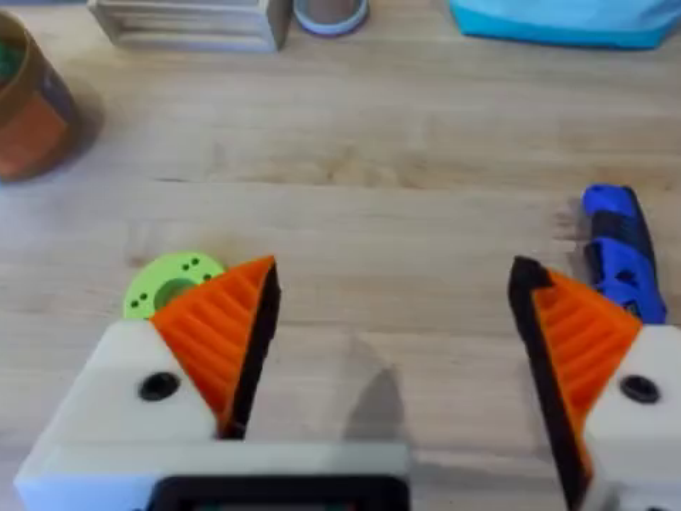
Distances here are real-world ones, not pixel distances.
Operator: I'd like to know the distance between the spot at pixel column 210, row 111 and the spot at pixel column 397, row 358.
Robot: 31 cm
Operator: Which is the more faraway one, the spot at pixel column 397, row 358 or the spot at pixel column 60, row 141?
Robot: the spot at pixel column 60, row 141
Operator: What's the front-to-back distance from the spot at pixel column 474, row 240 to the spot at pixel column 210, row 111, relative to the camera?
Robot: 9 cm
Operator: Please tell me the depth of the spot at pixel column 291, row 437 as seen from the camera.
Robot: 40 cm
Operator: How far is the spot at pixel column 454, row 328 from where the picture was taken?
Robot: 42 cm
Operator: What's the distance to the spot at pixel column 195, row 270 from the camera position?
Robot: 44 cm
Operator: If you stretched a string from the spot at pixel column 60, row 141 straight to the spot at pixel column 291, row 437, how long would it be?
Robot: 35 cm
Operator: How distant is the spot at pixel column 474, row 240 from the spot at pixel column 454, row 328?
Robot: 8 cm
